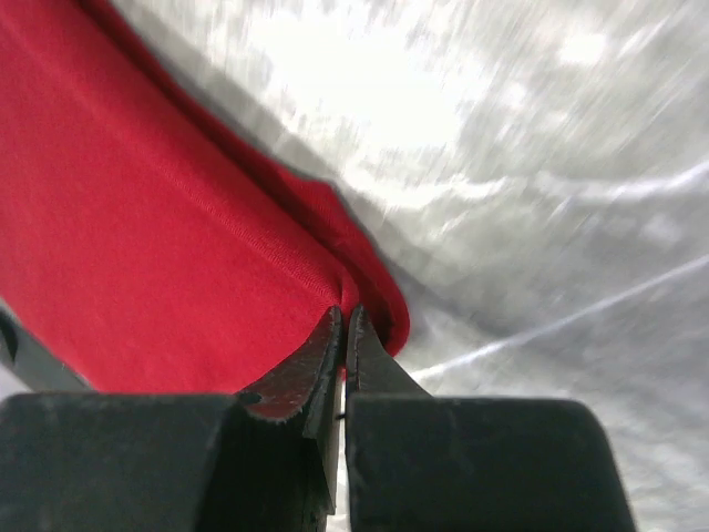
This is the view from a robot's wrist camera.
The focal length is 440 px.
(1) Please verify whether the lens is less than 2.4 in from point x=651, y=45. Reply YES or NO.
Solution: NO.
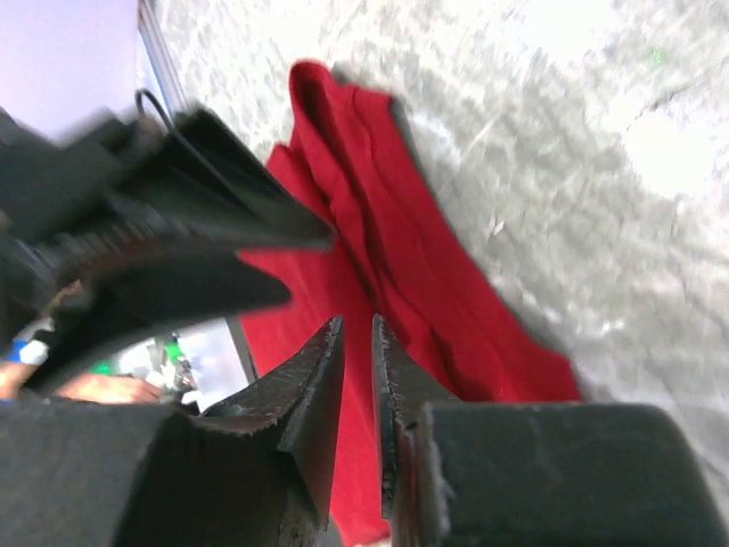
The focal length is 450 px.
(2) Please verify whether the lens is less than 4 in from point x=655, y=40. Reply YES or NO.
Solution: NO.
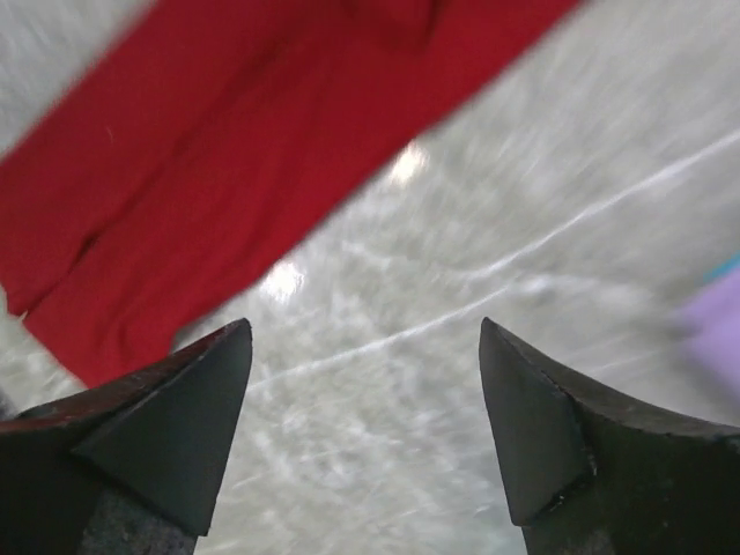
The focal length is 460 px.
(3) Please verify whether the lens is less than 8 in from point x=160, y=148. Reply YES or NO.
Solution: NO.
